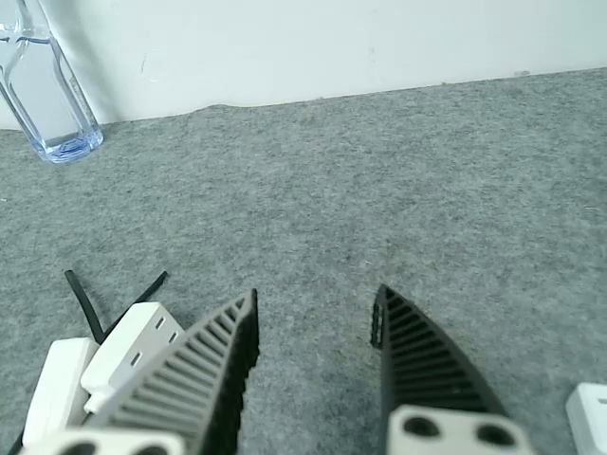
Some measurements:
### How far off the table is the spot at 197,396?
approx. 12.0 cm

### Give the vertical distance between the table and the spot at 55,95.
approx. 5.5 cm

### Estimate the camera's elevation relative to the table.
approx. 19.8 cm

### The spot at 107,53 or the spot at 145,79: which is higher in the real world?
the spot at 107,53

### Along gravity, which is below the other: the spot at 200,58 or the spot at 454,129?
the spot at 454,129

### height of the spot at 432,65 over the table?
approx. 2.2 cm

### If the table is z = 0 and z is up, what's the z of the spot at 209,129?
approx. 0.0 cm

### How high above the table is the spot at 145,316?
approx. 3.2 cm

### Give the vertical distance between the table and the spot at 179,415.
approx. 12.2 cm

